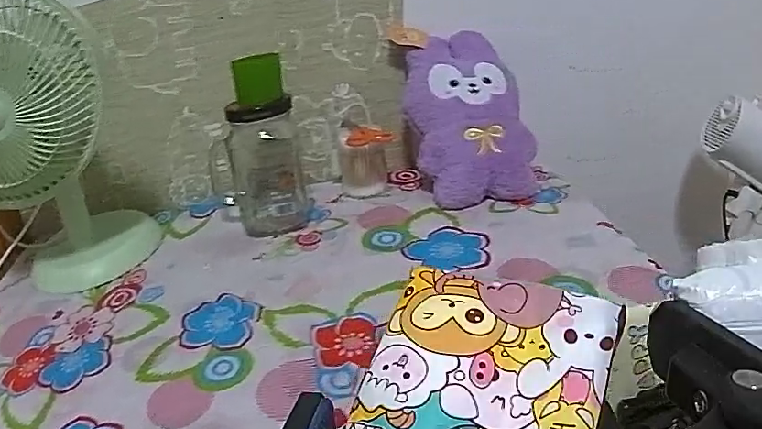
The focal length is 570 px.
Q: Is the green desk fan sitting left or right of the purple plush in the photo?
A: left
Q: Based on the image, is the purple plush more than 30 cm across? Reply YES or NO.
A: NO
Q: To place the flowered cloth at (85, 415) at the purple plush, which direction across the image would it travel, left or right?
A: right
